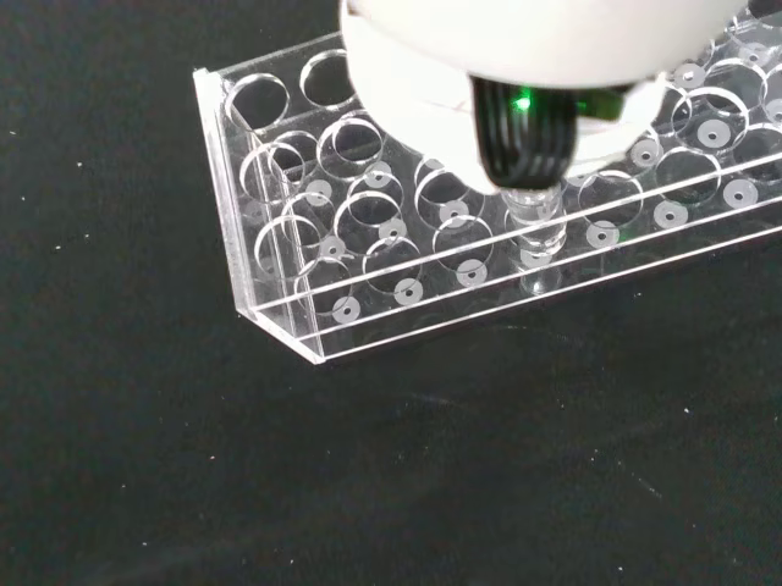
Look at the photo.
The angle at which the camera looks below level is 70 degrees.
